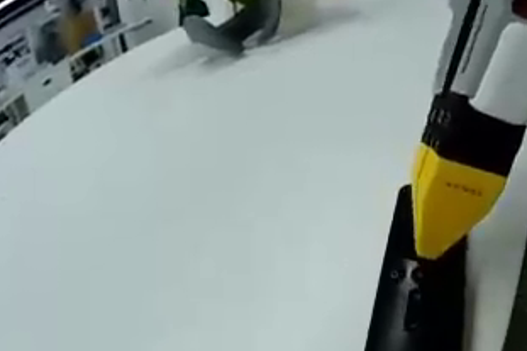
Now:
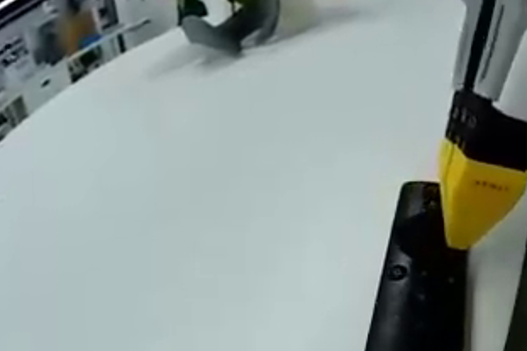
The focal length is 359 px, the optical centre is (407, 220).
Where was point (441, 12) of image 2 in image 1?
[438, 13]
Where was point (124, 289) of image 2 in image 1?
[125, 288]
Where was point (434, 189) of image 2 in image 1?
hidden
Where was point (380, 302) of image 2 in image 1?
[379, 303]
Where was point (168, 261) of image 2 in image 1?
[169, 261]
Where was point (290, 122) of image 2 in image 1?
[291, 123]
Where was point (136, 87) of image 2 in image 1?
[137, 87]
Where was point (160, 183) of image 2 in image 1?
[161, 183]
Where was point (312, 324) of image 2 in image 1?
[312, 324]
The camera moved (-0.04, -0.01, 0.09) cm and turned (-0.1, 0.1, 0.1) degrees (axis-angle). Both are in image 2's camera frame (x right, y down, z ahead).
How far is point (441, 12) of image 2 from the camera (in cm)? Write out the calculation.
In image 1: (438, 13)
Lens distortion: too large to triangulate
Estimated depth ~ 64.3 cm
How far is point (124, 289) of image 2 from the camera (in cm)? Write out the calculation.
In image 1: (125, 288)
Lens distortion: too large to triangulate
Estimated depth ~ 16.2 cm
